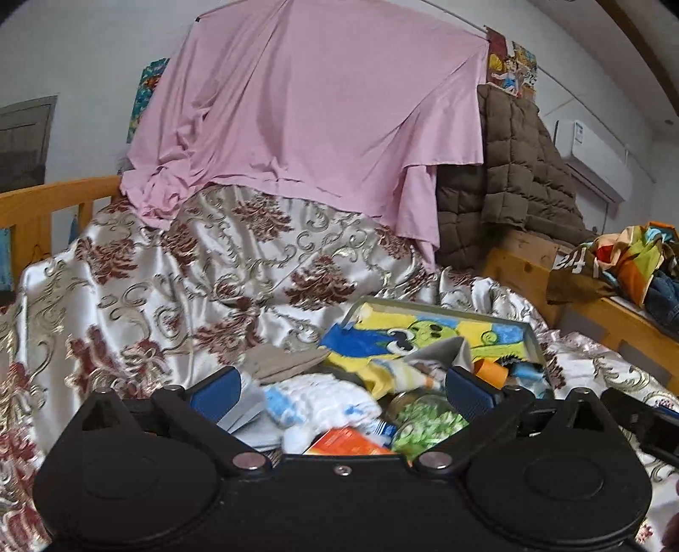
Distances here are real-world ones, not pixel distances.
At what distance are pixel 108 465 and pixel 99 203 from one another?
0.88m

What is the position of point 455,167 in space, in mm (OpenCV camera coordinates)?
(347, -389, 891)

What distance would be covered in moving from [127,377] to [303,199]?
681 mm

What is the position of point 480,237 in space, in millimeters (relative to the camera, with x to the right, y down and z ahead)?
(403, -164, 866)

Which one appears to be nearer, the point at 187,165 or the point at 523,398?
the point at 523,398

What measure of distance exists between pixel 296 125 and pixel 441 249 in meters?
0.65

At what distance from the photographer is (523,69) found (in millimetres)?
1144

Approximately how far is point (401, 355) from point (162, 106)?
3.750 feet

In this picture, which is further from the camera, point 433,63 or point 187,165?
point 433,63

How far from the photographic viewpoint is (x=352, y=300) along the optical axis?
2.282ft

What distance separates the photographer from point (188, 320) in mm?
391

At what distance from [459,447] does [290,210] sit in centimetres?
80.5

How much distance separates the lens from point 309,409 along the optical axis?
29.5 centimetres

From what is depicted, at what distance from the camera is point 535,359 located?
46.9 centimetres

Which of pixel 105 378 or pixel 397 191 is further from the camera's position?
pixel 397 191

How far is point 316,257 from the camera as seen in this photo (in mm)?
705

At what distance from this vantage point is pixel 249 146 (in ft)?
3.29

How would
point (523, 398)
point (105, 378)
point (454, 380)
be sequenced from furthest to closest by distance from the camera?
1. point (105, 378)
2. point (454, 380)
3. point (523, 398)

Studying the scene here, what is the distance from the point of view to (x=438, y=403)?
345mm

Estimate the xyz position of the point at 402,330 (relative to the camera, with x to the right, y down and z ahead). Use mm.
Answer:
(109, 71, 582)

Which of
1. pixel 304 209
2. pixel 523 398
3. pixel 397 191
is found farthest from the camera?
pixel 397 191

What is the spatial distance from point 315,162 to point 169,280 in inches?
29.14

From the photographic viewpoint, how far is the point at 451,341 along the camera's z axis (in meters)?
0.39
